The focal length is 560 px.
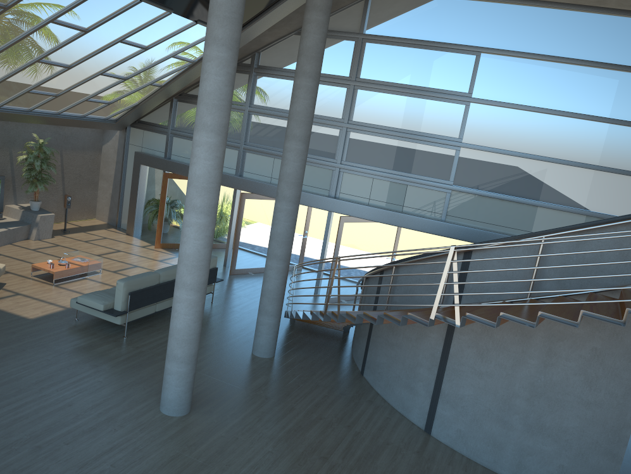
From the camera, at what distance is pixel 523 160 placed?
36.4 feet

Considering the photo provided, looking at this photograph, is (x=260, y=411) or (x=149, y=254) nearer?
(x=260, y=411)

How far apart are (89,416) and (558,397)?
543cm

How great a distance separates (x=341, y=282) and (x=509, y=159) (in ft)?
14.4

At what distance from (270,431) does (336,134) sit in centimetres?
719

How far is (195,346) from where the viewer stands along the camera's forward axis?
680 centimetres

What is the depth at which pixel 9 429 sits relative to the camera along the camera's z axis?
6.09m

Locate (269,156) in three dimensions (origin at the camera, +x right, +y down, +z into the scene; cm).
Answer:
(-106, -186, 1306)

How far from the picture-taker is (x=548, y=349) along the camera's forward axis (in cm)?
640

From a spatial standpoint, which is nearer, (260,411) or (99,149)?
(260,411)

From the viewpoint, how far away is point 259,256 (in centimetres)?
1373

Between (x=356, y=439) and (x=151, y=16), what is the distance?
765 centimetres

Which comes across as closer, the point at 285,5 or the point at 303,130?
the point at 303,130

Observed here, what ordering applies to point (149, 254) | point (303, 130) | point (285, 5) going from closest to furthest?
point (303, 130)
point (285, 5)
point (149, 254)

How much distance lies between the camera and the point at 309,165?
12648 millimetres

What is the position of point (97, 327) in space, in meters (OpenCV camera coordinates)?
(-3.53, 1.46, 9.08)

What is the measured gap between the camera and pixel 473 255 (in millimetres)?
6970

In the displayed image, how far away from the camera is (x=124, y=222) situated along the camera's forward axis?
52.1ft

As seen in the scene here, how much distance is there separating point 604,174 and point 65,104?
11.5 metres

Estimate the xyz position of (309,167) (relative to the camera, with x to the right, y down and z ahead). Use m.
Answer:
(-0.13, -1.56, 12.65)

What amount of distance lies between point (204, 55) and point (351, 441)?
16.1 feet

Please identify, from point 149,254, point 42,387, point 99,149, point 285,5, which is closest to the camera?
point 42,387

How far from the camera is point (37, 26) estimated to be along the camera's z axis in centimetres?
892
